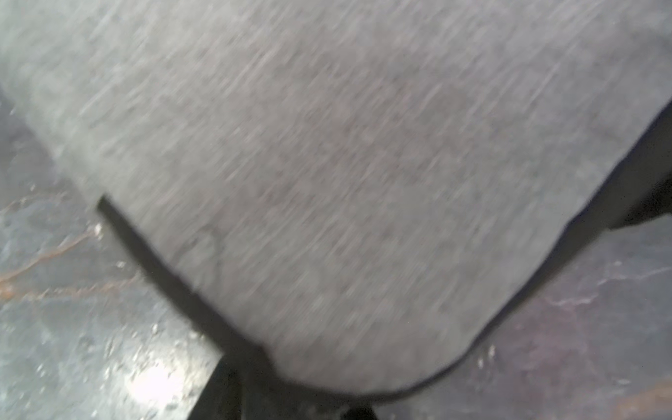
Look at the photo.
Less than 0.2 metres between the lens and the point at (600,373)? (Y/N)
Answer: Y
Less than 0.052 metres between the lens and the point at (578,22)? (Y/N)
Answer: N
Less than 0.07 metres between the lens and the point at (499,58)? (Y/N)
Answer: N
Less than 0.2 metres between the lens and the point at (131,356)? (Y/N)
Answer: Y
Less than 0.04 metres between the lens and the point at (460,101)? (Y/N)
Answer: N
Less than 0.04 metres between the lens and the point at (17,113)? (Y/N)
Answer: N
The point at (618,283) is less than 0.24 metres from camera, true? (Y/N)
Answer: Y
